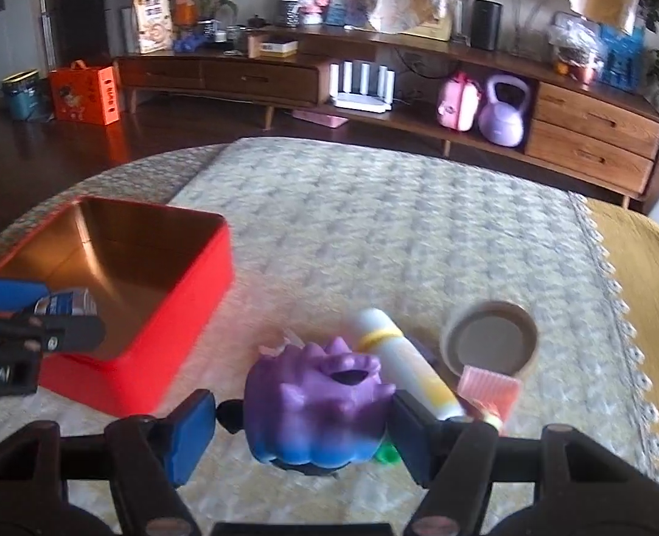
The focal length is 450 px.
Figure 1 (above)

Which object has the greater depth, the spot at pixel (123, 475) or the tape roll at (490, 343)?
the tape roll at (490, 343)

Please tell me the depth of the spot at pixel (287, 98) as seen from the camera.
181.3 centimetres

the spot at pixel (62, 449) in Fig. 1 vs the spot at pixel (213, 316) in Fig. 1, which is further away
the spot at pixel (213, 316) in Fig. 1

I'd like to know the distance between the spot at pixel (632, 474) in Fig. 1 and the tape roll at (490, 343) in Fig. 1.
26.8 centimetres

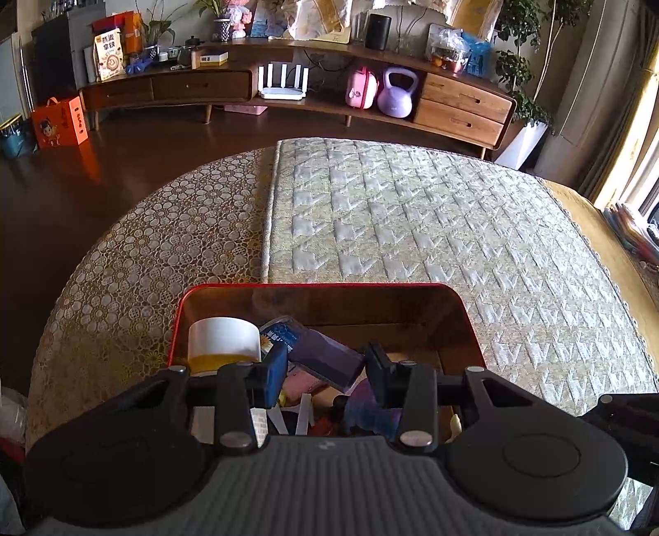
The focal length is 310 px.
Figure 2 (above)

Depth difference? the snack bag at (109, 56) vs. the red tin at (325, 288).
92.8 centimetres

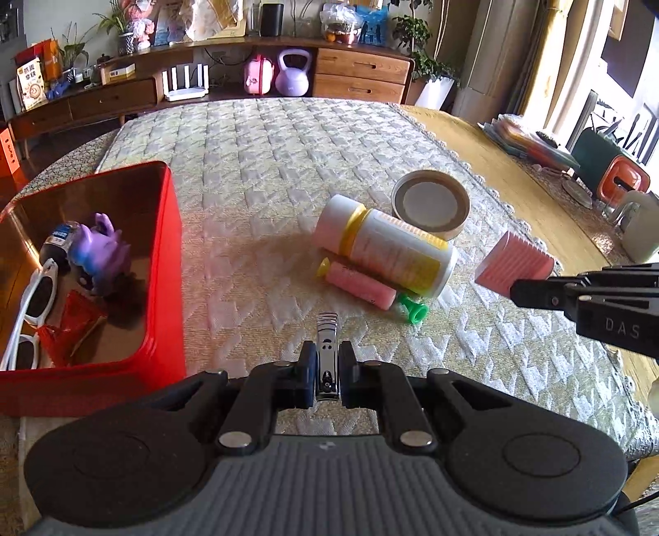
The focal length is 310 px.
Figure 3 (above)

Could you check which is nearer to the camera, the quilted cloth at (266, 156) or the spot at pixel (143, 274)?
the spot at pixel (143, 274)

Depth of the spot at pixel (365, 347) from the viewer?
20.2 centimetres

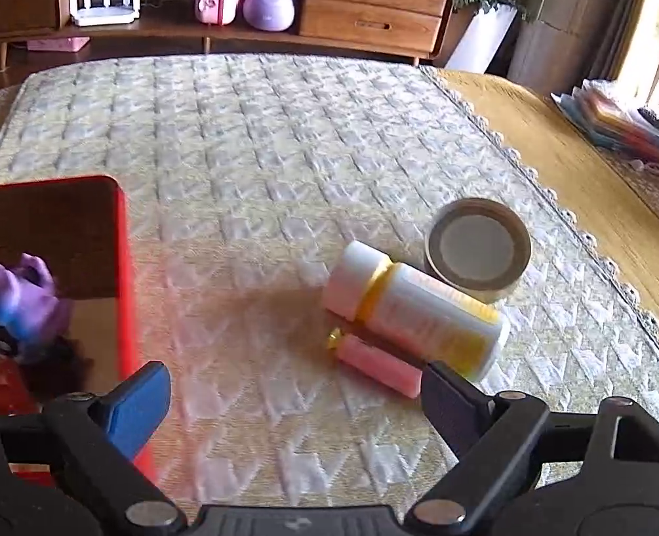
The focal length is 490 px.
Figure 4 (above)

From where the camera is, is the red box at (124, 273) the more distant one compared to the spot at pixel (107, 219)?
nope

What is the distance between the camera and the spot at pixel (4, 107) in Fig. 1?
250.2 centimetres

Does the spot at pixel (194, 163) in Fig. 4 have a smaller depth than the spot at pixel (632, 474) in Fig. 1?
nope

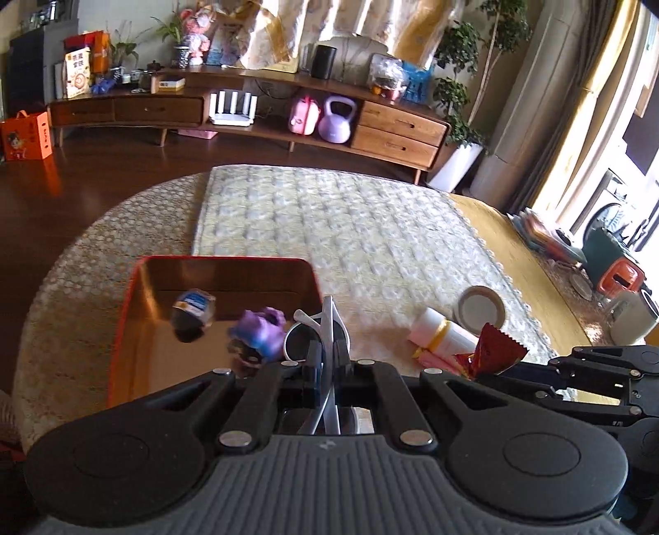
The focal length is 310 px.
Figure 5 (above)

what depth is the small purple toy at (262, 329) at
25.1 centimetres

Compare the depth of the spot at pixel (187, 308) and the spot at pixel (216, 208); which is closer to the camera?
the spot at pixel (187, 308)

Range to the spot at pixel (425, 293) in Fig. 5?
42.1 centimetres

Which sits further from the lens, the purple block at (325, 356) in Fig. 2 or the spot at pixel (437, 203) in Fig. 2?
the spot at pixel (437, 203) in Fig. 2

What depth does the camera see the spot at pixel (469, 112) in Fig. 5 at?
156.3 centimetres

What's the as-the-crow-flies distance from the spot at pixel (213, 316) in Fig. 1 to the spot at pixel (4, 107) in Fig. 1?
331.4 centimetres

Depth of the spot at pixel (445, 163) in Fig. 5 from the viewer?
169.6 centimetres

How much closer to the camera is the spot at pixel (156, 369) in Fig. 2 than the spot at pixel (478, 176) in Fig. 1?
41.5 centimetres

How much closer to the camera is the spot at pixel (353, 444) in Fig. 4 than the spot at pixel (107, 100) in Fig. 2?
101.1 centimetres

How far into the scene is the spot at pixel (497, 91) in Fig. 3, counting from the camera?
135.1 centimetres

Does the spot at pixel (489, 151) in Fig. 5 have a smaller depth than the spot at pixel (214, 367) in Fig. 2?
nope

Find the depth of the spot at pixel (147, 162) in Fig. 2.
122.6 centimetres

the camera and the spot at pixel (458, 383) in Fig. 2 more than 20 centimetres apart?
nope

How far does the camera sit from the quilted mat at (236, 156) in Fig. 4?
40.7 centimetres

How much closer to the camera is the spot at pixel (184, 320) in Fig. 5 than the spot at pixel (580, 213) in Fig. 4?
17.0 centimetres

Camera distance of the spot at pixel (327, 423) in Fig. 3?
16.5 centimetres

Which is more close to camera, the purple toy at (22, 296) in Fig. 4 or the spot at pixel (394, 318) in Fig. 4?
the purple toy at (22, 296) in Fig. 4

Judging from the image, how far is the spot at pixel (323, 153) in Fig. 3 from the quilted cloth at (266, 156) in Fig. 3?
7.2 centimetres

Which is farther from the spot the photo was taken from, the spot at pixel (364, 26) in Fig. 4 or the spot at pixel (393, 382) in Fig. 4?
the spot at pixel (364, 26) in Fig. 4

